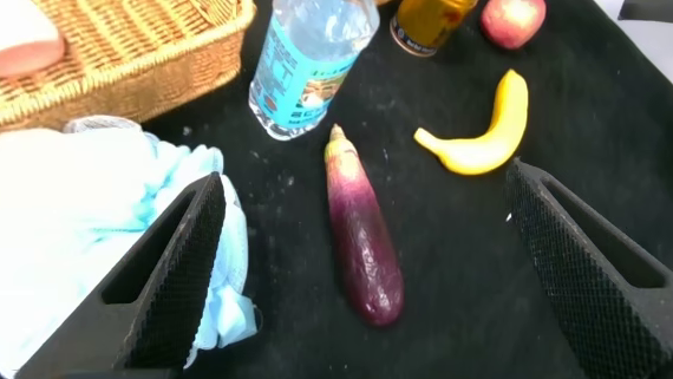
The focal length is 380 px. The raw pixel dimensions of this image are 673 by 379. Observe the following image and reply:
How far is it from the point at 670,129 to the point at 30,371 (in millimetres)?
753

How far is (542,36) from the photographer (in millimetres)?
547

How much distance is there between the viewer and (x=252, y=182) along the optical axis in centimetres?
30.3

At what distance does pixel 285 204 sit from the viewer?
0.305 meters

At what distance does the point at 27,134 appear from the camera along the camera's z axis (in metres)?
0.154

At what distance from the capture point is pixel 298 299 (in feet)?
0.914

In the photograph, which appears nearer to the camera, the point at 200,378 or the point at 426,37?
the point at 200,378

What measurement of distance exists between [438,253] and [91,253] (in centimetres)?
26.6

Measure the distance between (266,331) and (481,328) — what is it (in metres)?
0.182

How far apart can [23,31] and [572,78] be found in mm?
606

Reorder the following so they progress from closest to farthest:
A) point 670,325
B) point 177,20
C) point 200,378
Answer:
1. point 670,325
2. point 200,378
3. point 177,20

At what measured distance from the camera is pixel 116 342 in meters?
0.066

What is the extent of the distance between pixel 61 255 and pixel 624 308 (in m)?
0.186

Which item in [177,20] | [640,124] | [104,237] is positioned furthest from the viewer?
[640,124]

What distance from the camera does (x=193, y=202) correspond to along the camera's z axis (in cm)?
10.6

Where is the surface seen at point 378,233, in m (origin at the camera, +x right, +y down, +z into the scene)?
(0.031, 0.033, 0.285)

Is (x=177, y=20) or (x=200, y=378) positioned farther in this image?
(x=177, y=20)

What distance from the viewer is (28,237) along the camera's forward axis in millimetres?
147

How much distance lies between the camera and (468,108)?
430mm

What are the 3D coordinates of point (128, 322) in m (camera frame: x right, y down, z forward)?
(-0.039, 0.025, 0.070)

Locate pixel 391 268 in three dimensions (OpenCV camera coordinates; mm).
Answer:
(40, 57, 276)

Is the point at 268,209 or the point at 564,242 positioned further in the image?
the point at 268,209

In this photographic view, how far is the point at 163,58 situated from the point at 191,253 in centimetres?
19.4
